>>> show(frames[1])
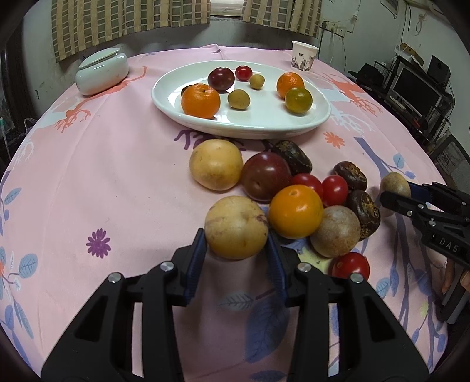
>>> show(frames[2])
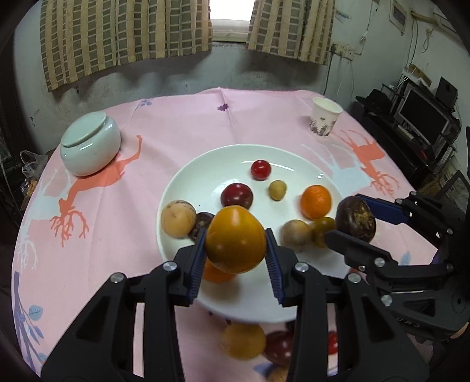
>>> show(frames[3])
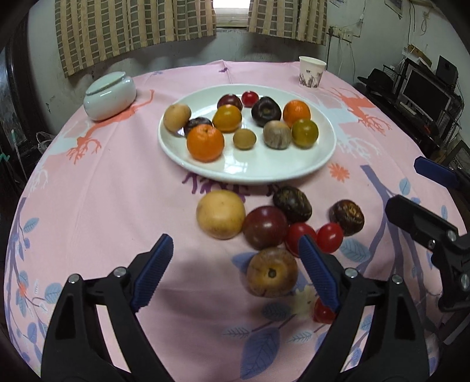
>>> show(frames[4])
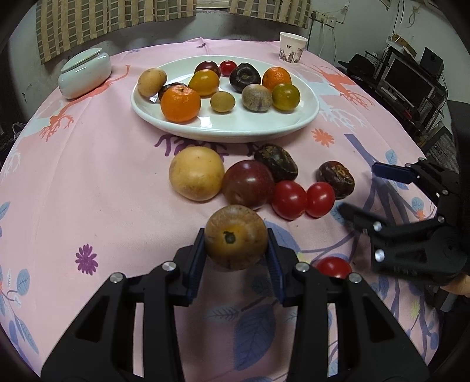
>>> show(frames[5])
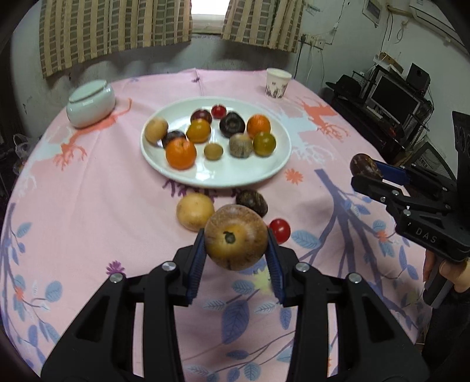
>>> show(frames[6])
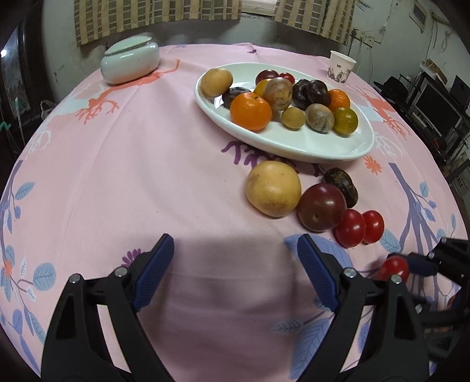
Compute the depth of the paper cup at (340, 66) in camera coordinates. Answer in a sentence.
The scene depth at the paper cup at (340, 66) is 31.4 cm.
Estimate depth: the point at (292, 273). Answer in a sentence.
Looking through the camera, the point at (292, 273) is about 11.9 cm away.
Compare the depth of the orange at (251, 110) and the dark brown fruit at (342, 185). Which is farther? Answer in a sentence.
Comparing the dark brown fruit at (342, 185) and the orange at (251, 110), the more distant object is the orange.
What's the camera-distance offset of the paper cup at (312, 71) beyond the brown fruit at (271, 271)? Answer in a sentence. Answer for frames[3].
The paper cup at (312, 71) sits deeper in the scene than the brown fruit at (271, 271), by 23.0 cm.
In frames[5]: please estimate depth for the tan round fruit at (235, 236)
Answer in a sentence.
By my estimate, the tan round fruit at (235, 236) is 9.9 cm from the camera.
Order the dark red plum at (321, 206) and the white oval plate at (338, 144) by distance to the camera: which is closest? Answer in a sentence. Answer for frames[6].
Of the dark red plum at (321, 206) and the white oval plate at (338, 144), the lower depth value goes to the dark red plum.
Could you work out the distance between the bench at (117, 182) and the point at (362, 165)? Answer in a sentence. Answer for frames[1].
A string stretched from the bench at (117, 182) to the point at (362, 165) would measure 28.6 cm.
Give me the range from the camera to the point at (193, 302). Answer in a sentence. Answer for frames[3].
Measured from the camera, the point at (193, 302) is 12.8 cm away.
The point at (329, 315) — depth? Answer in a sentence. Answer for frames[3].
The range from the camera to the point at (329, 315) is 10.0 cm.
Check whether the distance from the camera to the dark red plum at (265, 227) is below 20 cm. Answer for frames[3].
Yes
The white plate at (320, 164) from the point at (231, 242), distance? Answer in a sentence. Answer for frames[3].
As the crow flies, the white plate at (320, 164) to the point at (231, 242) is 12.2 cm.
